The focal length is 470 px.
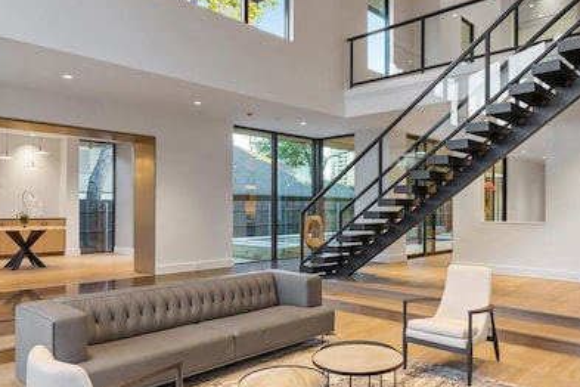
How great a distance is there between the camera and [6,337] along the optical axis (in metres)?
4.86

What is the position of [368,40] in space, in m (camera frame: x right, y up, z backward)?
(1.54, 2.94, -9.07)

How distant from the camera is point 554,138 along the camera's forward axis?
710 cm

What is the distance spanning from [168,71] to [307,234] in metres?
3.31

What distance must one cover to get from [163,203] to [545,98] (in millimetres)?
6209

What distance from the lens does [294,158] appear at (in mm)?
10765

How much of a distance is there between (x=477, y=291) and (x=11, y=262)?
342 inches

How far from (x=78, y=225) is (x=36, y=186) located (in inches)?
50.5

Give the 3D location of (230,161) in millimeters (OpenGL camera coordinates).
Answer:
(-1088, 606, -9419)

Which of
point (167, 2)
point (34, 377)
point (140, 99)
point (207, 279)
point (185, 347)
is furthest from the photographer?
point (140, 99)

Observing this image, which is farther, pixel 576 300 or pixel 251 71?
pixel 251 71

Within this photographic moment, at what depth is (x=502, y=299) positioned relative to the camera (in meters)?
5.60

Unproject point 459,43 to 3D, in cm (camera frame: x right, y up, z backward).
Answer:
(327, 287, -877)

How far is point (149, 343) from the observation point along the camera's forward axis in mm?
3786

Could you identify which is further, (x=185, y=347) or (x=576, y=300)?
(x=576, y=300)

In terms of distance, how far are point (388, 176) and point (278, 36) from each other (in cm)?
329

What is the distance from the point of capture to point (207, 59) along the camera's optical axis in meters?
6.71

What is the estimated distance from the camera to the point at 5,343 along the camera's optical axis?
4695mm

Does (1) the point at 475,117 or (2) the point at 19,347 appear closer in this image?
(2) the point at 19,347

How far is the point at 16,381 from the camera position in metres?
4.06

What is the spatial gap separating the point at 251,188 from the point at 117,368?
6774 millimetres

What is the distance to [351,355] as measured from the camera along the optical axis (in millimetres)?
3324

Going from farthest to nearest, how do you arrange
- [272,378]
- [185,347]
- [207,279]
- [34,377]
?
[207,279]
[185,347]
[272,378]
[34,377]
